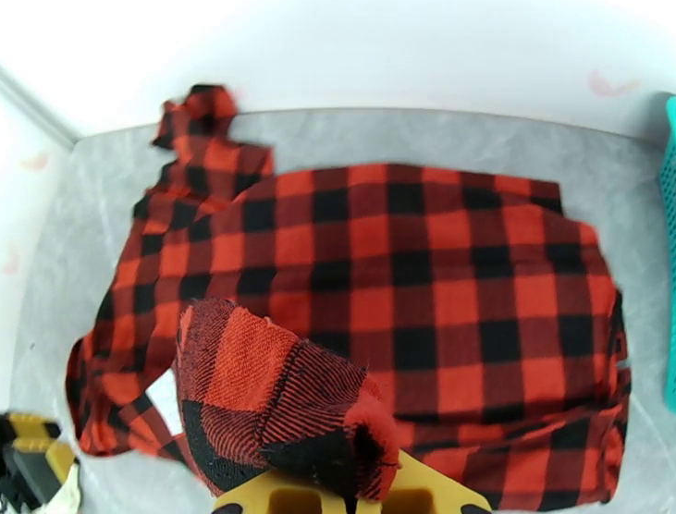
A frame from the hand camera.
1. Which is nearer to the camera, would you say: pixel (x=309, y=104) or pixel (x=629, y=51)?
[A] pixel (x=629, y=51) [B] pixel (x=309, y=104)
[A] pixel (x=629, y=51)
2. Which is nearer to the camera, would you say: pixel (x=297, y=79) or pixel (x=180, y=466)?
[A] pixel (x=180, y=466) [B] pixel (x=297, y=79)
[A] pixel (x=180, y=466)
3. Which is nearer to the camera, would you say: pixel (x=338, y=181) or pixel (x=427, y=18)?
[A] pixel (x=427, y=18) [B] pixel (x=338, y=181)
[A] pixel (x=427, y=18)
